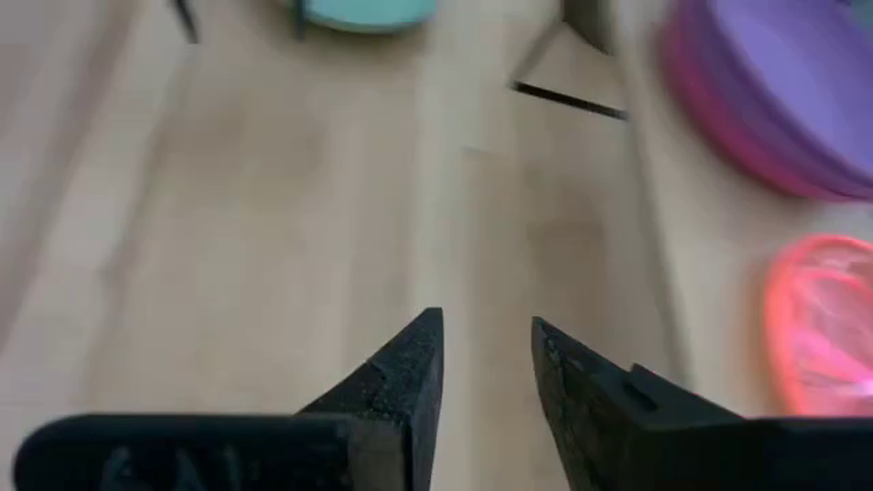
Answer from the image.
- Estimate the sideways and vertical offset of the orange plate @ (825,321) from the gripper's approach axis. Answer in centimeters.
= 19.1 to the right; 6.1 down
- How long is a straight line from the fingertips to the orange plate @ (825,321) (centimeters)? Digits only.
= 22.7
